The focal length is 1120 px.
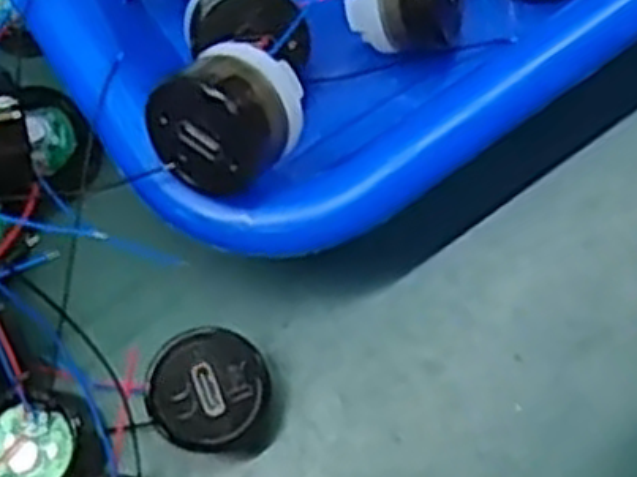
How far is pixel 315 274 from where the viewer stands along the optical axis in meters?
0.212

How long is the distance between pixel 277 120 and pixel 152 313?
55mm

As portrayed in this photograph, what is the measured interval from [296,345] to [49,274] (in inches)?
1.94

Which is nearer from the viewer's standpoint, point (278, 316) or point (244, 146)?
point (244, 146)

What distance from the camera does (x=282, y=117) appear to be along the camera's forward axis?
17.8 centimetres

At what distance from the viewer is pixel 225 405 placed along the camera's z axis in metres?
0.194

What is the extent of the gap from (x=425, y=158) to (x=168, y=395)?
6.0 centimetres

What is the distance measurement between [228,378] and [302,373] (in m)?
0.018

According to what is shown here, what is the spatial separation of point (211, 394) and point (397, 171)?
0.050 m

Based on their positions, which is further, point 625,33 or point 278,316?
point 278,316

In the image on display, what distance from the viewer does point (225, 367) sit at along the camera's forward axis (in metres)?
0.195

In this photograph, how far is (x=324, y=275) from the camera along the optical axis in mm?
212

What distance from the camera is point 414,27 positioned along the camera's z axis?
0.202m

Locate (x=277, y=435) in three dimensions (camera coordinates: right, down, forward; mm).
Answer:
(-7, 36, 205)

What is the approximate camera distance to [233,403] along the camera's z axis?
19.4 centimetres

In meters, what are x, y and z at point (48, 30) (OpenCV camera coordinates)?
(-0.048, -0.037, 0.202)

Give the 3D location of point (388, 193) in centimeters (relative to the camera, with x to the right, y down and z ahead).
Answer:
(1.2, -0.8, 18.6)

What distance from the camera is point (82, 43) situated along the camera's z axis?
20.1 centimetres

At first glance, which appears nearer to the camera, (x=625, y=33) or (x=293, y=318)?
(x=625, y=33)

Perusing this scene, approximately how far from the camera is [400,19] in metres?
0.201
